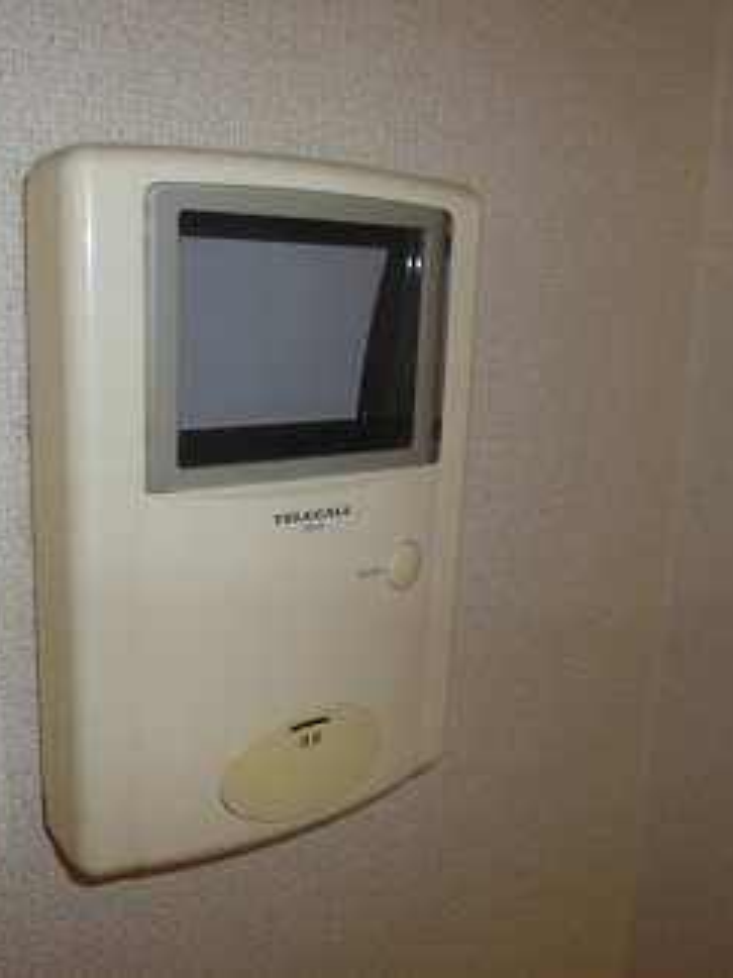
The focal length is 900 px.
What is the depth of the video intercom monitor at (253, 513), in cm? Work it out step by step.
Edge pixels: (248, 153), (248, 849)
Actual size ≈ 24.4 cm
Size in pixels = 849 − 153 = 696 px
Depth = focal length × actual size ÷ size in pixels = 900 × 24.4 ÷ 696 = 31.6 cm
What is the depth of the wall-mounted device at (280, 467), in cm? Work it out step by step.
Edge pixels: (248, 153), (248, 849)
Actual size ≈ 24.4 cm
Size in pixels = 849 − 153 = 696 px
Depth = focal length × actual size ÷ size in pixels = 900 × 24.4 ÷ 696 = 31.6 cm
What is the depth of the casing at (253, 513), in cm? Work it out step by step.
Edge pixels: (248, 153), (248, 849)
Actual size ≈ 24.4 cm
Size in pixels = 849 − 153 = 696 px
Depth = focal length × actual size ÷ size in pixels = 900 × 24.4 ÷ 696 = 31.6 cm
